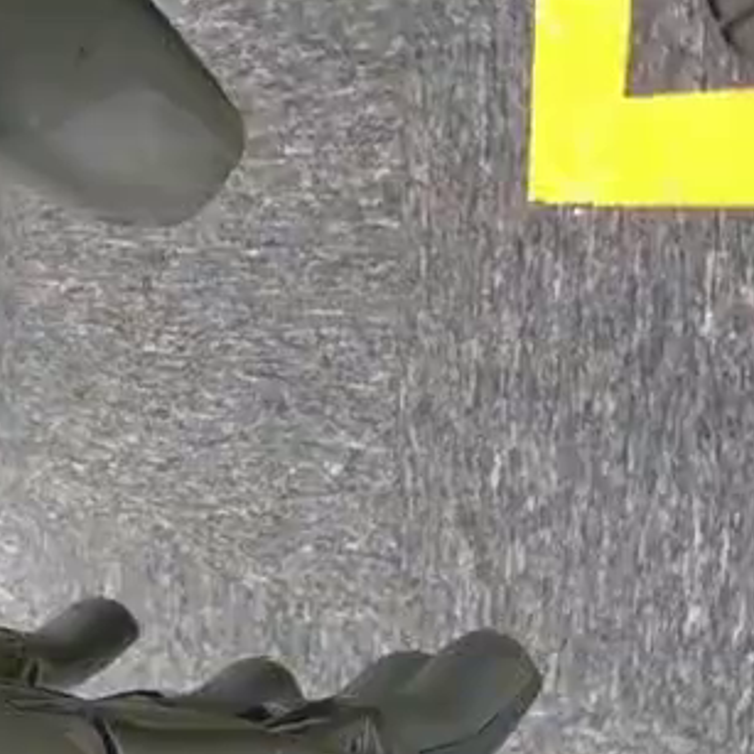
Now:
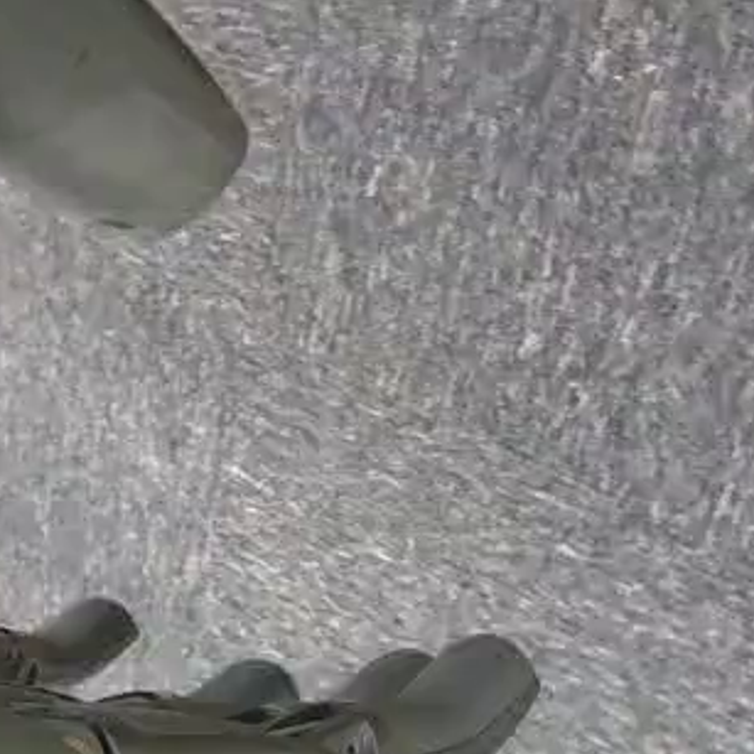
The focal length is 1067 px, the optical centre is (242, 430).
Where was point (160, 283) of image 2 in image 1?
[289, 600]
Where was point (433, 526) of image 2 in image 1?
out of view
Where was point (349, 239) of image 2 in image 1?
[479, 532]
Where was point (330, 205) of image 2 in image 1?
[454, 500]
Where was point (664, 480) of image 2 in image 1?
out of view
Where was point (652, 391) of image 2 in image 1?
out of view
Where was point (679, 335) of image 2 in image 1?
out of view
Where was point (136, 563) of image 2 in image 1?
out of view
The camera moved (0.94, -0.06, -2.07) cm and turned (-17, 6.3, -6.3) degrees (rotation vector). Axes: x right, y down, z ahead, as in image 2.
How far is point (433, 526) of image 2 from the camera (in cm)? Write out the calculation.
Match in image 1: out of view, so can't triangulate
Depth ≈ 77.2 cm
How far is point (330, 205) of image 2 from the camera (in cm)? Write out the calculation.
Match in image 1: (454, 500)
Lens distortion: small
With the camera's turn undone = (454, 500) rotated by (17, -6.3, 6.3) degrees = (346, 197)
Shift in x = 346 - 330 = 16 px
Pixels from centre = 346 - 242 = 104 px
Depth = (focal length · move right - pixels from centre · move ahead) / shift = (1067 · 0.94 - 104 · (-2.07)) / 16 = (1002.98 - (-215.28)) / 16 = 1218.26 / 16 = 76.1 cm
